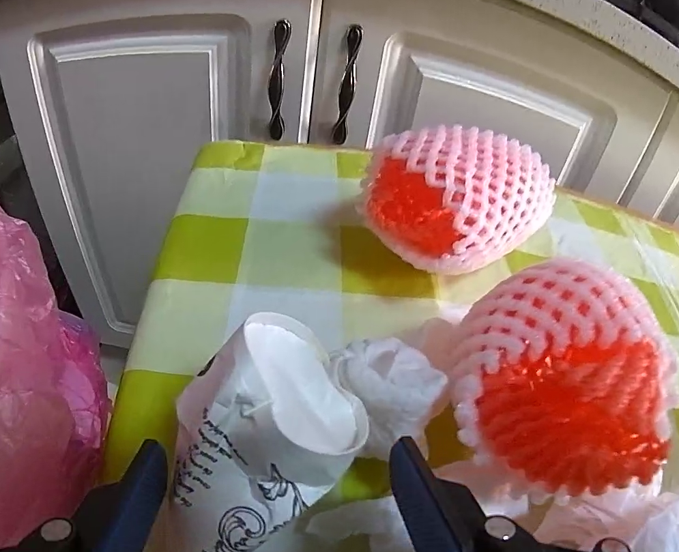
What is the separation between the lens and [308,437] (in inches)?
4.10

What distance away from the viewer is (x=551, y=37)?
0.32m

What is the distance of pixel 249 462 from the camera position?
4.02 inches

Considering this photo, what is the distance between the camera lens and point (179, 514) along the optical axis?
0.331 ft

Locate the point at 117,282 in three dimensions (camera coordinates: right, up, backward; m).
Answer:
(-0.349, -0.001, -0.601)

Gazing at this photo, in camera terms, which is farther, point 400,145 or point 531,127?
point 531,127

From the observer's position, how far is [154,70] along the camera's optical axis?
367mm

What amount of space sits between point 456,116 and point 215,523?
0.41 metres

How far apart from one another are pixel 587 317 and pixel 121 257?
0.59m

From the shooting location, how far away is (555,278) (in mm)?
133

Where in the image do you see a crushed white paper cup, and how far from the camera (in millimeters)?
(276, 439), 101 millimeters

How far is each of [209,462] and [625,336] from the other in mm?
127

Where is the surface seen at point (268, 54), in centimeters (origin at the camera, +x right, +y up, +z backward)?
(-5.9, 21.3, -35.8)

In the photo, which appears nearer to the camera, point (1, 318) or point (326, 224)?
point (1, 318)

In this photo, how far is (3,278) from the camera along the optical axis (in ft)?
0.35

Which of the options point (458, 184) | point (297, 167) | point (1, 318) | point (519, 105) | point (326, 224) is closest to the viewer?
point (1, 318)

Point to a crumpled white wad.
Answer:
(392, 385)

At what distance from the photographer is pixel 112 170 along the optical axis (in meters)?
0.45

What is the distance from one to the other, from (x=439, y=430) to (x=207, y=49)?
381 millimetres
